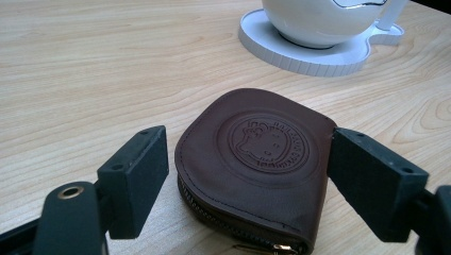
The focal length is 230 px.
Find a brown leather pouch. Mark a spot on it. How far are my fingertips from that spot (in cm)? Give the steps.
Where the fingertips would meet: at (246, 140), depth ~ 11.2 cm
Brown leather pouch: at (252, 149), depth ~ 13.6 cm
Ahead = object depth - fingertip depth = 13.6 - 11.2 = 2.4 cm
Right of the fingertips ~ 0.6 cm
Down from the fingertips ~ 0.6 cm
Total distance = sqrt(ahead**2 + right**2 + down**2) = sqrt(2.4**2 + 0.6**2 + 0.6**2) = 2.5 cm
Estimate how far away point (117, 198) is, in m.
0.067
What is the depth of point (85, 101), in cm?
18.6
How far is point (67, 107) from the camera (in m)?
0.179
